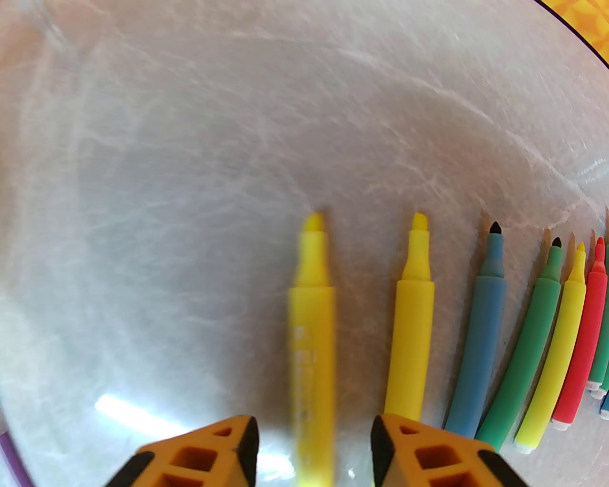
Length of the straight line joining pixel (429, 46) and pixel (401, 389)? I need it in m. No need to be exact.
Around 0.17 m, point to point.
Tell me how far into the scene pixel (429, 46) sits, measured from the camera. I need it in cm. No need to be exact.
14 cm from the camera.
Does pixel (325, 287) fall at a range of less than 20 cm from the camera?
Yes.
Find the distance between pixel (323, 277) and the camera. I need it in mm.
About 112 mm from the camera.
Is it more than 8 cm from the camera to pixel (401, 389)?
Yes.
